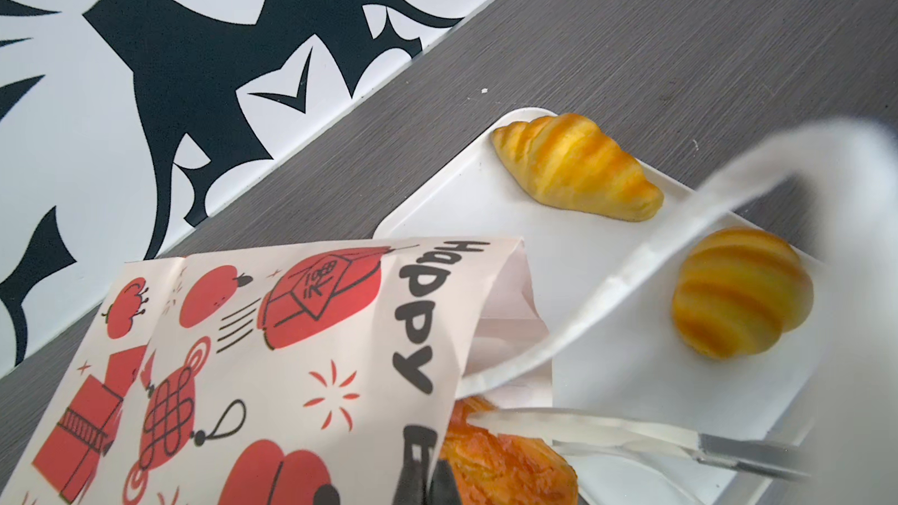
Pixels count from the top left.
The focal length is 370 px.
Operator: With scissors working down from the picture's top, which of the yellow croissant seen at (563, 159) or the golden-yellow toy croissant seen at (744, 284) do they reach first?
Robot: the yellow croissant
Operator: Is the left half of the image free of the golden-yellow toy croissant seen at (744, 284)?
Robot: yes
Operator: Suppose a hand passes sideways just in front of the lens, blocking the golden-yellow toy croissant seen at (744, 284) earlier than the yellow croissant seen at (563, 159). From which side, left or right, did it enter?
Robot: right
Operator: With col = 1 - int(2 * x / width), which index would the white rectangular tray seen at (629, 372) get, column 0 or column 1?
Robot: column 0
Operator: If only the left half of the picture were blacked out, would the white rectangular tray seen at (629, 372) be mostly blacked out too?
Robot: no
